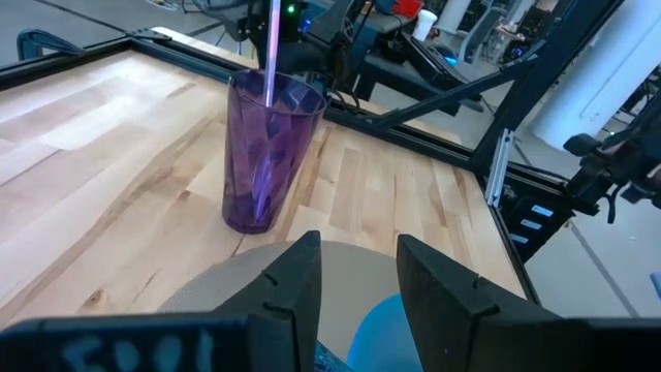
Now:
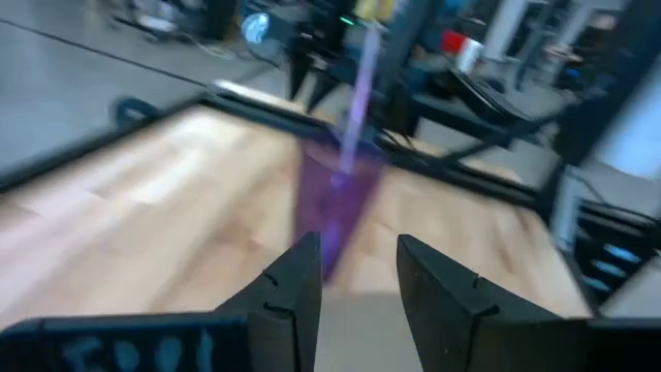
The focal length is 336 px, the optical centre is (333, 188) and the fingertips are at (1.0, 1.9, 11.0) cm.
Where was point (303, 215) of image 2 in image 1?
[234, 165]
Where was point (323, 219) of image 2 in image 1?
[257, 171]
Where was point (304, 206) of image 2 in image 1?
[236, 156]
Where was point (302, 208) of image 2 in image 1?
[234, 158]
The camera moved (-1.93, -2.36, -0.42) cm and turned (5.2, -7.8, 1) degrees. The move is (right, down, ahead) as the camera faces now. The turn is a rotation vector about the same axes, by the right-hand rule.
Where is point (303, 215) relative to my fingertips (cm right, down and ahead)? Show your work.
Match in image 1: (234, 165)
Lens distortion: small
Without the rotation = (234, 165) rotated by (-5.2, 7.8, -1) degrees = (282, 197)
Parallax in x = 282 - 303 = -21 px
Pixels from centre = 282 - 333 = -51 px
Depth = (focal length * move right - pixels from centre * move ahead) / parallax = (336 * (-1.93) - (-51) * (-0.42)) / (-21) = (-648.48 - 21.42) / (-21) = -669.9 / (-21) = 31.9 cm
Right of the camera = (x - centre x) * depth / focal length = (303 - 333) * 31.9 / 336 = -2.8 cm
Down from the camera = (y - centre y) * depth / focal length = (215 - 188) * 31.9 / 336 = 2.6 cm
From the fingertips = (right, down, depth) - fingertips = (-2.8, 2.6, 31.9) - (1.0, 1.9, 11.0) = (-3.8, 0.7, 20.9) cm
Would closing now pinch that exact spot? no
